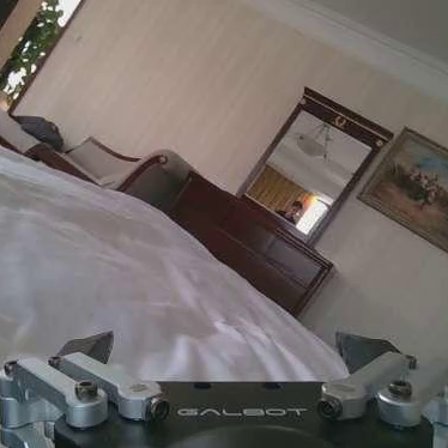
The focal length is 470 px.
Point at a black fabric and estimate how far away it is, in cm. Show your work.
Location: (42, 128)
Endpoints: (20, 116), (63, 141)
Apparent size = √((63 - 20)² + (141 - 116)²) = 50 px
True size ≈ 39.0 cm
Depth = focal length × true size / apparent size = 470 × 39.0 / 50 = 366.6 cm
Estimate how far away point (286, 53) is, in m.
3.680
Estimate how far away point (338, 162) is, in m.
3.400
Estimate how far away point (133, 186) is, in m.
3.143
